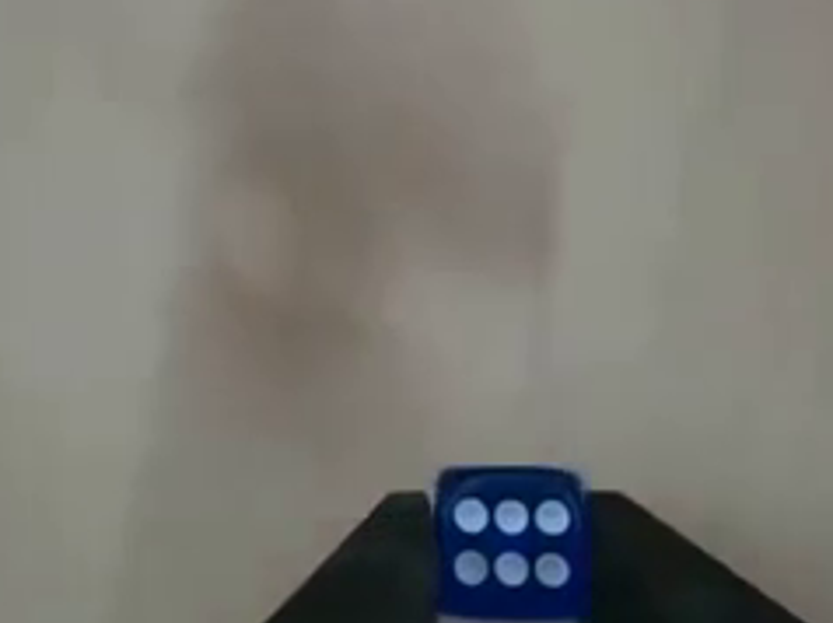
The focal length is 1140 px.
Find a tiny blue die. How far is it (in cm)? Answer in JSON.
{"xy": [509, 540], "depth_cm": 10.0}
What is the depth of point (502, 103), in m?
0.141
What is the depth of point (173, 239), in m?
0.145
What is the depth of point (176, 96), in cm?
15.0
